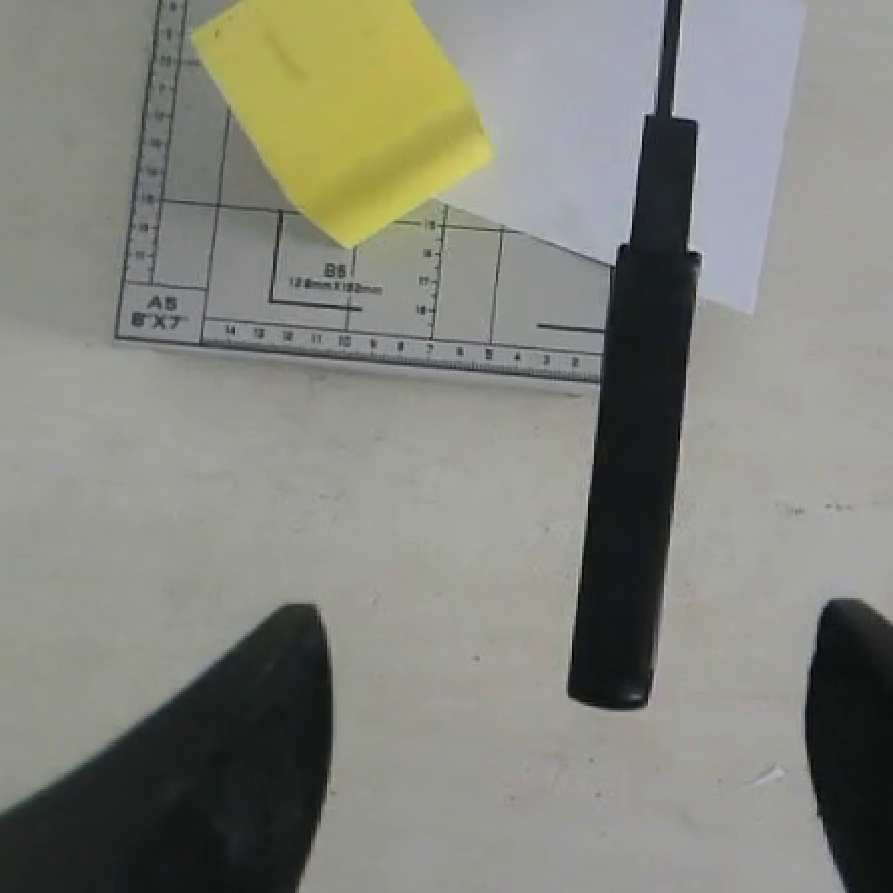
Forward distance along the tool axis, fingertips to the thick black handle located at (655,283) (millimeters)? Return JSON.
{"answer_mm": 115}
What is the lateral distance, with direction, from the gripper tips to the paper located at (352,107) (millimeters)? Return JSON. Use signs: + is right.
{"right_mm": -61}
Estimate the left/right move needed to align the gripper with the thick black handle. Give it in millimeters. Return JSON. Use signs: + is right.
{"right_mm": 20}
